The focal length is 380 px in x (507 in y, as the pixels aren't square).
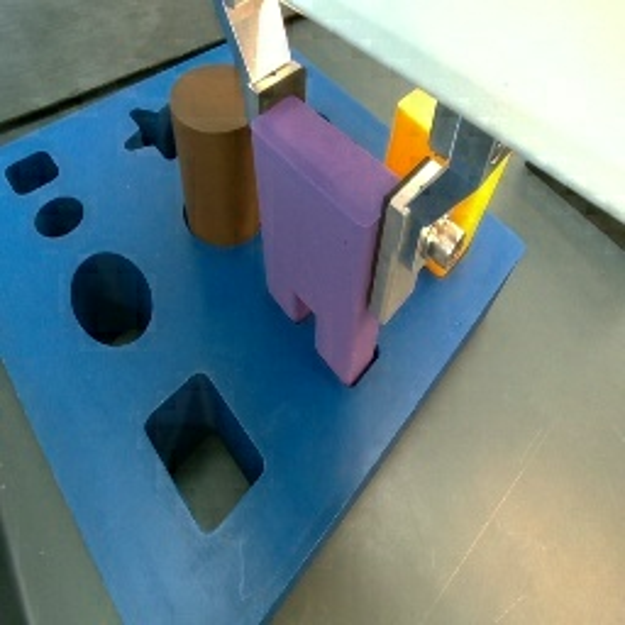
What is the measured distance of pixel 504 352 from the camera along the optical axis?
24.2 cm

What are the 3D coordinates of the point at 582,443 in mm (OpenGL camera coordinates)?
(160, -55, -219)

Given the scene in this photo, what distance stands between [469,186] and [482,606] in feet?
0.501

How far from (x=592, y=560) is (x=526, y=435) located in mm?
52

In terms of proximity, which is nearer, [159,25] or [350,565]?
[350,565]

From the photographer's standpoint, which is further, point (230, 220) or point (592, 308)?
point (592, 308)

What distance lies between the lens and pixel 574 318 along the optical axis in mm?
260

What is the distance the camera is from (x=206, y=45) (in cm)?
36.5

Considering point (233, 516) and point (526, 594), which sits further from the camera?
point (526, 594)

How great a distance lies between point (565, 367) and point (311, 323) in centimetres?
17.4

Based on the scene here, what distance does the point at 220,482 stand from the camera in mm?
189

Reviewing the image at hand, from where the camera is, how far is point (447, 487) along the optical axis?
0.657 ft

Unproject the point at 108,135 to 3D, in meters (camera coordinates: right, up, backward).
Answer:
(-0.117, 0.081, -0.227)

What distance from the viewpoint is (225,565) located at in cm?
13.5

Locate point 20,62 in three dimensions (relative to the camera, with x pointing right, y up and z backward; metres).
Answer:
(-0.219, 0.146, -0.292)

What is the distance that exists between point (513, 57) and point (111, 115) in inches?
9.37

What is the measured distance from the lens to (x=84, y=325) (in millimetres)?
202

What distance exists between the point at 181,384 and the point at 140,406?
0.018 metres

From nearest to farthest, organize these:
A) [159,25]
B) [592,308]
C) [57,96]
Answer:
[592,308], [57,96], [159,25]

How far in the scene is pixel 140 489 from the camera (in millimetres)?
143

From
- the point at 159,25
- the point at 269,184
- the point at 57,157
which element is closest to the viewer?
the point at 269,184

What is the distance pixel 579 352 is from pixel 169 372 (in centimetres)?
25.3

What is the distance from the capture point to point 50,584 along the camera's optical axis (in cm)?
16.5
